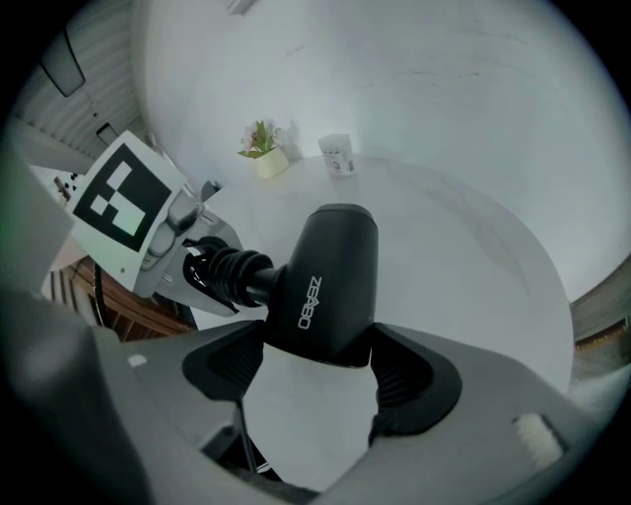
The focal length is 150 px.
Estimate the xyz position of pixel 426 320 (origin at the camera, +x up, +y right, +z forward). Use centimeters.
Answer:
(-7.6, 11.6, 13.1)

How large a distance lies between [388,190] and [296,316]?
27.4 centimetres

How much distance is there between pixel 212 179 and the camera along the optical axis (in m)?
1.242

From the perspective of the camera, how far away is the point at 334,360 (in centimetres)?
7.5

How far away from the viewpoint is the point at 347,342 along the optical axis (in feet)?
0.267

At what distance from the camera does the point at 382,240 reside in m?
0.205

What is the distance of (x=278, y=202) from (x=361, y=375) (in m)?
0.367

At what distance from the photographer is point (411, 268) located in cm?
16.8

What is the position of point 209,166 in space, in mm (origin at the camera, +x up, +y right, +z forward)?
(736, -964, 1036)

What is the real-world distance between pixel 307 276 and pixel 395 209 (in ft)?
0.677

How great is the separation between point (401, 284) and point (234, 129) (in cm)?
87.2

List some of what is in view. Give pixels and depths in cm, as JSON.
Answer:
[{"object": "barrel", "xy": [325, 280], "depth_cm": 9.7}]

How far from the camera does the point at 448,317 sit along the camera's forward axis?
0.404 feet

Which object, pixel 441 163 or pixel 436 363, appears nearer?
pixel 436 363

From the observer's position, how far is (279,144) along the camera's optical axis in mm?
425

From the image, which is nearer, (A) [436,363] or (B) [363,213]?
(A) [436,363]

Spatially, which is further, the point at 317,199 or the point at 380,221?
the point at 317,199

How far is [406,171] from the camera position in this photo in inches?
11.16
